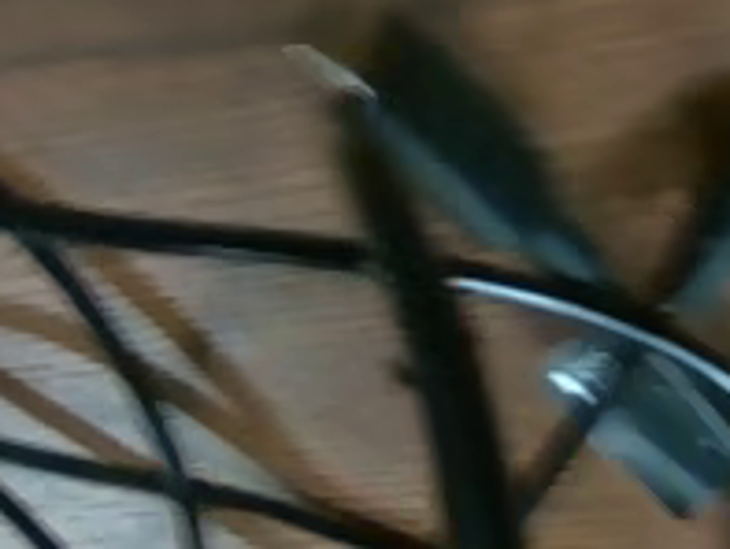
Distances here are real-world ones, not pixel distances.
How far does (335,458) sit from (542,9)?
0.073m

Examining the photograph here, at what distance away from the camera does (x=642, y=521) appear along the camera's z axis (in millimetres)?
163

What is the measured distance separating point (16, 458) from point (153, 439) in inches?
0.98

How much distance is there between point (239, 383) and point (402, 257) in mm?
37

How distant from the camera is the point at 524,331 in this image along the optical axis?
0.500 ft

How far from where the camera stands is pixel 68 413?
0.184 meters

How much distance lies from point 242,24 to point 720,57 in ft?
0.179

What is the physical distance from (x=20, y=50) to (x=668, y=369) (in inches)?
3.43

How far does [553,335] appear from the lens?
5.96 inches

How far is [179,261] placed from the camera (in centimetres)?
16.4

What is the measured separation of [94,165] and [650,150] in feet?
0.230

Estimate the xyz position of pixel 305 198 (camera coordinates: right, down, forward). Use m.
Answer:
(-0.007, -0.009, 0.153)

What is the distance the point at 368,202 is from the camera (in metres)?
0.147

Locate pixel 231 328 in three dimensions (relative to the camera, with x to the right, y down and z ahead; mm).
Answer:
(-17, 7, 167)

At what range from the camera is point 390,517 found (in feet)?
0.578

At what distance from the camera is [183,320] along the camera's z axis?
16.9cm

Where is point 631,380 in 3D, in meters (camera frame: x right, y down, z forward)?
(0.033, 0.013, 0.146)

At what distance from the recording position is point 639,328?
0.143 m
